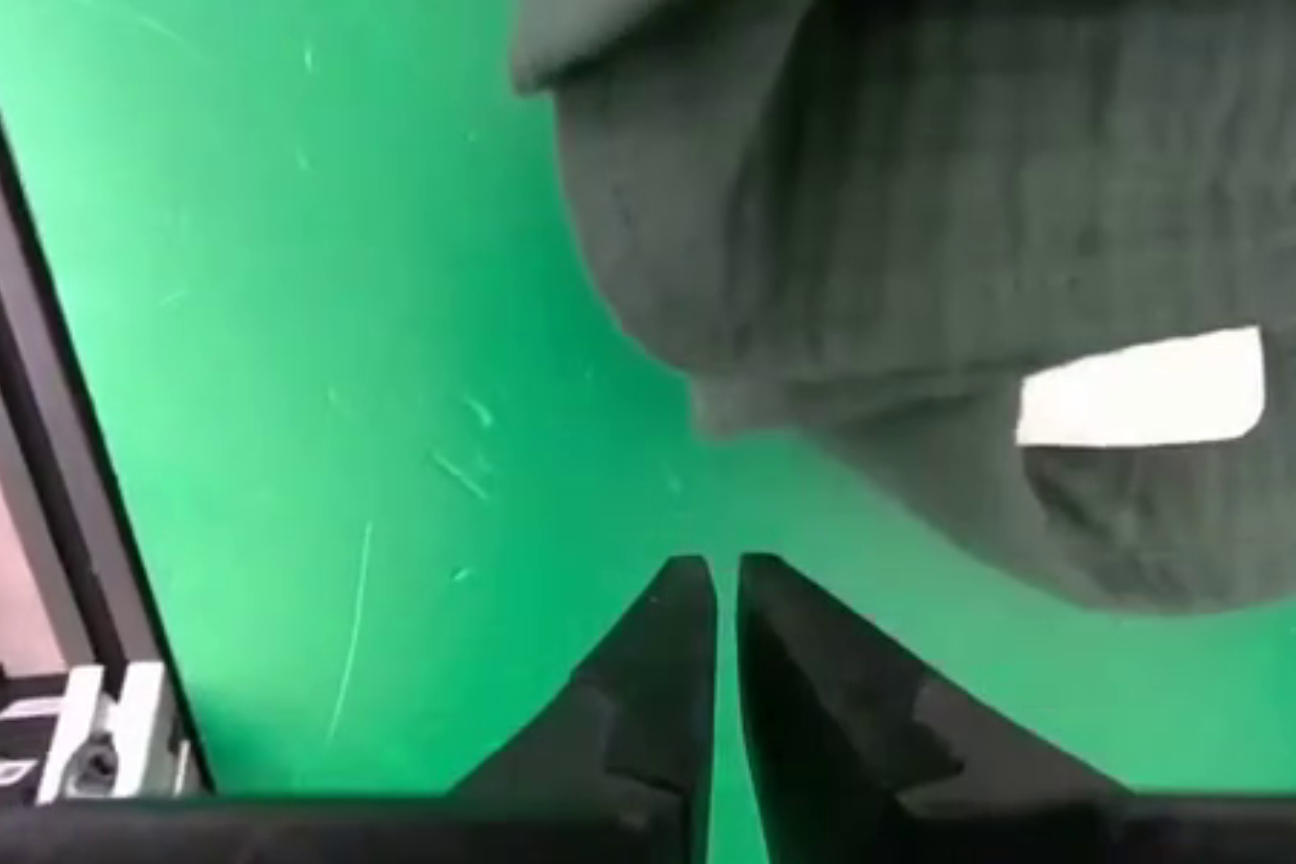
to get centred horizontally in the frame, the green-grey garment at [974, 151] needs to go left.
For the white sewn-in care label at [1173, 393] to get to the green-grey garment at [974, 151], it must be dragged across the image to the left.
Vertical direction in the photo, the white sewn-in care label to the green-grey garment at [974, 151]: up.
